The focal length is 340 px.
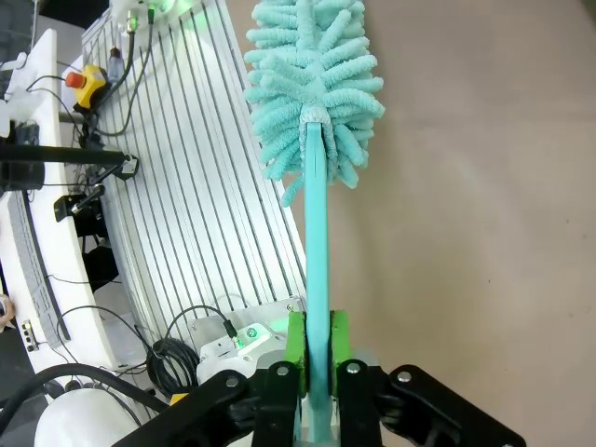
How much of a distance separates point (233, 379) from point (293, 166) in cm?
10.3

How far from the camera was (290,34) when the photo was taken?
0.14 m

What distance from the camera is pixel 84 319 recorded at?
0.60 metres

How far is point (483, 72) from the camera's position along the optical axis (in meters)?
0.27

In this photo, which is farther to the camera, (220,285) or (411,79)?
(220,285)

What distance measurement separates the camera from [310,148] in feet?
0.45

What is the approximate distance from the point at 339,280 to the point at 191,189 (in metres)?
0.35

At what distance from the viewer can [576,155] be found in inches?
9.42

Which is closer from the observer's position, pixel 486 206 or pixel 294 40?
pixel 294 40

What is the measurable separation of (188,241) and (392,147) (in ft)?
1.37

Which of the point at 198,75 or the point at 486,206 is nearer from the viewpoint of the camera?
the point at 486,206

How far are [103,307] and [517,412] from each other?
0.73m

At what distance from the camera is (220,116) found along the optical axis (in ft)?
1.78

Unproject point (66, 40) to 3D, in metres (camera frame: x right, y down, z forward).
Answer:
(-1.386, -1.148, 1.431)

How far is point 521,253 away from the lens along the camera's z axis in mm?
273

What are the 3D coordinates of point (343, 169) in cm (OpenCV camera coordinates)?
(2.3, -3.1, 16.5)

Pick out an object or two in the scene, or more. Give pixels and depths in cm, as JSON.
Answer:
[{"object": "duster", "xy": [317, 93], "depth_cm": 13.6}]

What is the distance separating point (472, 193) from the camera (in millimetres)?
288
